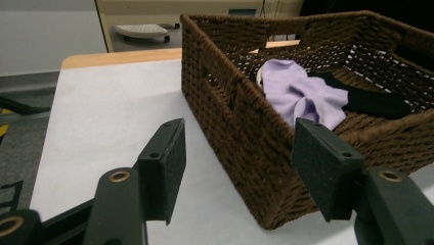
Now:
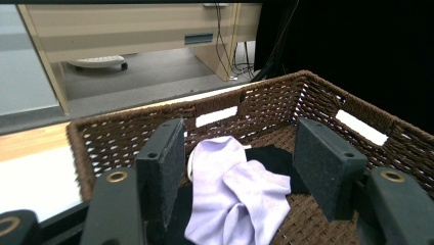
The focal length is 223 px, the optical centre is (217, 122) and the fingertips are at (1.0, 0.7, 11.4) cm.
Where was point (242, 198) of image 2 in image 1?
[308, 96]
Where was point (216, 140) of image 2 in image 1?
[281, 61]
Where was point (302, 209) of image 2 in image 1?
[355, 121]
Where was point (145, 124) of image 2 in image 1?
[231, 30]
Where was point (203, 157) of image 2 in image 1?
[270, 72]
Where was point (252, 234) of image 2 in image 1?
[316, 120]
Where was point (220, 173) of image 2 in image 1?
[286, 83]
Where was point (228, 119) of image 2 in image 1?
[292, 47]
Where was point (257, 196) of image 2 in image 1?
[319, 99]
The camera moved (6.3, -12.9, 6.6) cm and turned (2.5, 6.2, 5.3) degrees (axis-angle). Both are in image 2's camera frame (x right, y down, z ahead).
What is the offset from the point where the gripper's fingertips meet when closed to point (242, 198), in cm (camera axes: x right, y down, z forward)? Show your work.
Match in image 1: (308, 96)
Lens distortion: small
With the camera's turn undone = (308, 96) rotated by (-2.5, -6.2, -5.3) degrees = (278, 100)
Shift in y = 100 - 198 = -98 px
Pixels from centre = 100 - 122 = -22 px
Depth = (focal length × move down - pixels from centre × move ahead) / shift = (223 × (-12.9) - (-22) × 6.6) / (-98) = (-2876.7 - (-145.2)) / (-98) = -2731.5 / (-98) = 27.9 cm
Right of the camera = (x - centre x) × depth / focal length = (242 - 217) × 27.9 / 223 = 3.1 cm
Down from the camera = (y - centre y) × depth / focal length = (198 - 122) × 27.9 / 223 = 9.5 cm
From the fingertips = (right, down, depth) - fingertips = (3.1, 9.5, 27.9) - (1.0, 0.7, 11.4) = (2.1, 8.8, 16.5) cm
Between the fingers? no
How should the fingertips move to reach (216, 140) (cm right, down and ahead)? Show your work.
Match in image 1: (281, 61)
Lens distortion: small
With the camera's turn undone = (281, 61) rotated by (-2.5, -6.2, -5.3) degrees = (250, 68)
Shift in y = 68 - 140 = -72 px
Pixels from centre = 68 - 122 = -54 px
Depth = (focal length × move down - pixels from centre × move ahead) / shift = (223 × (-12.9) - (-54) × 6.6) / (-72) = (-2876.7 - (-356.4)) / (-72) = -2520.3 / (-72) = 35.0 cm
Right of the camera = (x - centre x) × depth / focal length = (216 - 217) × 35.0 / 223 = -0.2 cm
Down from the camera = (y - centre y) × depth / focal length = (140 - 122) × 35.0 / 223 = 2.8 cm
From the fingertips = (right, down, depth) - fingertips = (-0.2, 2.8, 35.0) - (1.0, 0.7, 11.4) = (-1.2, 2.1, 23.6) cm
Between the fingers? no
